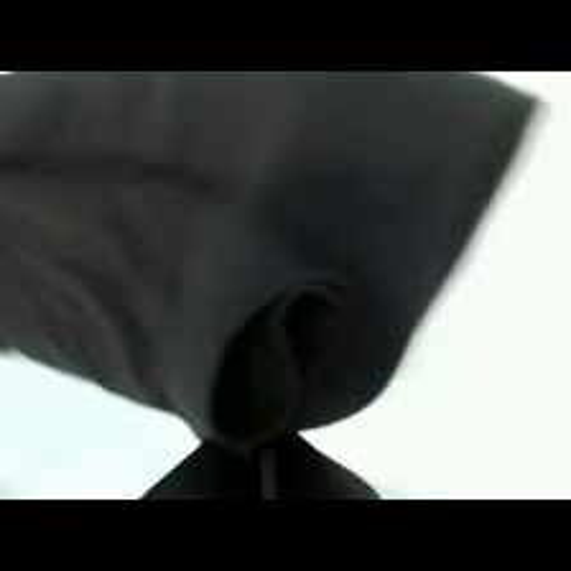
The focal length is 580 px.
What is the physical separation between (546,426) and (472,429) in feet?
0.089

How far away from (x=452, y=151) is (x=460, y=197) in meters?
0.015

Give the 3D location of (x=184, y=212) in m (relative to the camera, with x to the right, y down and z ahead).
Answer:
(-0.026, -0.043, 0.242)

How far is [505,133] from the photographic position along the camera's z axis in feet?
0.579

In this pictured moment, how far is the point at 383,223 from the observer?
213mm

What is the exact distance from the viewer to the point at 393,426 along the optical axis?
250 mm

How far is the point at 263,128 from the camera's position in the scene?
0.215 meters

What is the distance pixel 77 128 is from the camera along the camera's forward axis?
0.813ft

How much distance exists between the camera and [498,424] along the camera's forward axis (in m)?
0.222

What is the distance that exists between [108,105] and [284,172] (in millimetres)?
78

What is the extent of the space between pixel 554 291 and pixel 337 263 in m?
0.076

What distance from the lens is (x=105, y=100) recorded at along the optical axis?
9.28 inches

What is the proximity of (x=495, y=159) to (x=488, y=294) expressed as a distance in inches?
1.80

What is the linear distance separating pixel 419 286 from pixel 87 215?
5.80 inches

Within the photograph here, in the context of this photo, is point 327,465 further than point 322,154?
No

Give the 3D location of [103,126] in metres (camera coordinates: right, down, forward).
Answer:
(-0.060, -0.079, 0.242)

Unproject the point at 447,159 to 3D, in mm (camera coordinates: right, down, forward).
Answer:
(65, -52, 191)

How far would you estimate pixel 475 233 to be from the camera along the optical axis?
195 mm

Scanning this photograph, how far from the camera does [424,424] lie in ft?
0.792

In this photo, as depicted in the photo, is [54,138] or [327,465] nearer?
[327,465]
